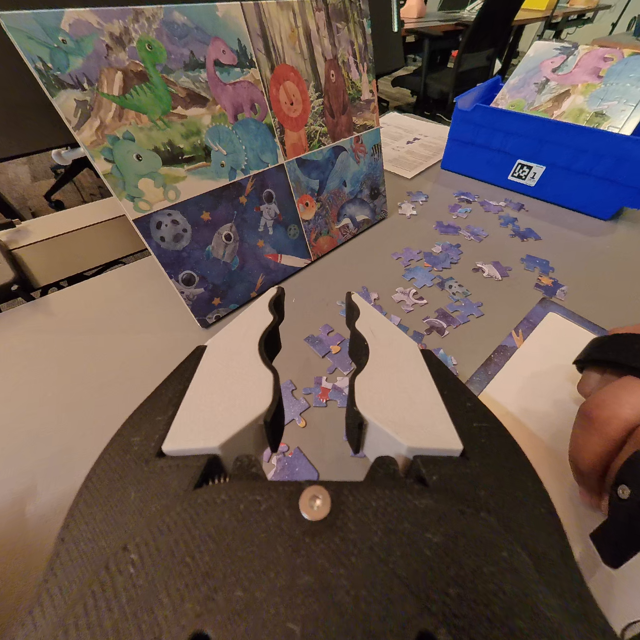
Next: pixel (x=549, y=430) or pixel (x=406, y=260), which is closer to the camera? pixel (x=549, y=430)
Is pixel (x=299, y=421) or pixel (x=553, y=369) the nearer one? pixel (x=299, y=421)
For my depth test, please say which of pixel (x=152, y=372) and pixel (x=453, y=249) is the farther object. pixel (x=453, y=249)
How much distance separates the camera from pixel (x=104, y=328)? approximately 10.6 inches
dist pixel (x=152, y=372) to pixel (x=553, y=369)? approximately 14.4 inches
